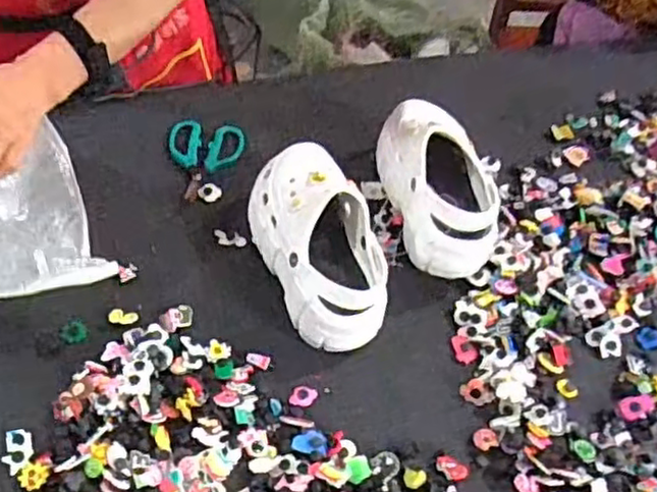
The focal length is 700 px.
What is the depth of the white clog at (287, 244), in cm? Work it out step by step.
Opposite edges: (277, 154), (369, 342)
Actual size ≈ 23.3 cm
Size in pixels = √((369 − 277)² + (342 − 154)²) = 209 px
Distance from the camera = focal length × actual size ÷ size in pixels = 700 × 23.3 ÷ 209 = 78.0 cm
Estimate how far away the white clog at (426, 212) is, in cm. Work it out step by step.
Opposite edges: (406, 99), (472, 276)
Actual size ≈ 22.2 cm
Size in pixels = √((472 − 406)² + (276 − 99)²) = 189 px
Distance from the camera = focal length × actual size ÷ size in pixels = 700 × 22.2 ÷ 189 = 82.2 cm
